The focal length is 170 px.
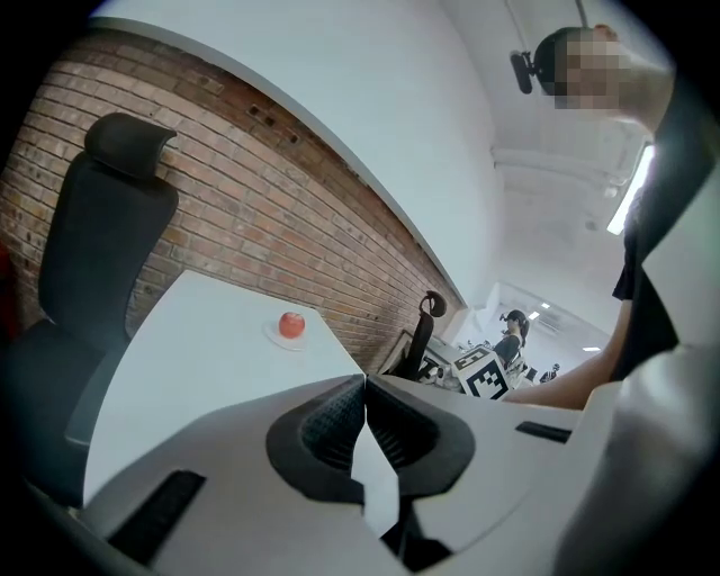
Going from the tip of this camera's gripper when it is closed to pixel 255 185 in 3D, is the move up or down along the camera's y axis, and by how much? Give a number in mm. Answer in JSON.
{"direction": "up", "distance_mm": 453}

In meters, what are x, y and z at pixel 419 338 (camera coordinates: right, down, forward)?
(0.375, 0.324, 1.089)

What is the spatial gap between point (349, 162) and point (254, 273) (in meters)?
0.63

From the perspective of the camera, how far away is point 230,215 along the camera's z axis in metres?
0.51

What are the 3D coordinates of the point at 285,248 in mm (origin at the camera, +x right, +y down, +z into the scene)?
(-342, -185, 696)

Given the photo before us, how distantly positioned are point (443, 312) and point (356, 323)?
60.5cm

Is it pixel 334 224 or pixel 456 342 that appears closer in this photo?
pixel 334 224

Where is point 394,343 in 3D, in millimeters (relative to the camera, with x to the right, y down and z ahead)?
(320, 555, 1693)

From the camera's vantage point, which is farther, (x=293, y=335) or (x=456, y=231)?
(x=456, y=231)

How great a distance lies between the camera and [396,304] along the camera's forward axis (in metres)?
1.42

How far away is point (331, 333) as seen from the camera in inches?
27.89

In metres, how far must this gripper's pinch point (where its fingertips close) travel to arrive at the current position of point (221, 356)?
0.38

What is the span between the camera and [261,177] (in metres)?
0.52

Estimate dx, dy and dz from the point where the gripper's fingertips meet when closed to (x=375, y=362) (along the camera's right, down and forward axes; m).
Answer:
(0.111, 0.676, 1.510)

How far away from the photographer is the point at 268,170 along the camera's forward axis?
1.719 feet

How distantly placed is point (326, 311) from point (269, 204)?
63.3 centimetres

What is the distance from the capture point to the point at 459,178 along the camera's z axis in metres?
1.04

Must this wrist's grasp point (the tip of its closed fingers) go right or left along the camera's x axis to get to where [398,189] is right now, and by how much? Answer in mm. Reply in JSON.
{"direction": "right", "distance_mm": 169}

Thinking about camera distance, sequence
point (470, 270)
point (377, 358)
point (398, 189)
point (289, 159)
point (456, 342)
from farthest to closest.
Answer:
point (456, 342) → point (470, 270) → point (377, 358) → point (398, 189) → point (289, 159)

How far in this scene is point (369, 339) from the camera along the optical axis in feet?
4.51

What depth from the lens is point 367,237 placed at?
0.95m

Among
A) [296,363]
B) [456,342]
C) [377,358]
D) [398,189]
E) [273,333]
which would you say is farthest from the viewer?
[456,342]

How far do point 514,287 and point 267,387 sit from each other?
10.980 ft

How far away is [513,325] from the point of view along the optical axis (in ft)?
4.73

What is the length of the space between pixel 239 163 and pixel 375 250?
80.4 centimetres

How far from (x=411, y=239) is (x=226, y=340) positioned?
1.19m

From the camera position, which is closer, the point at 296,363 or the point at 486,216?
the point at 296,363
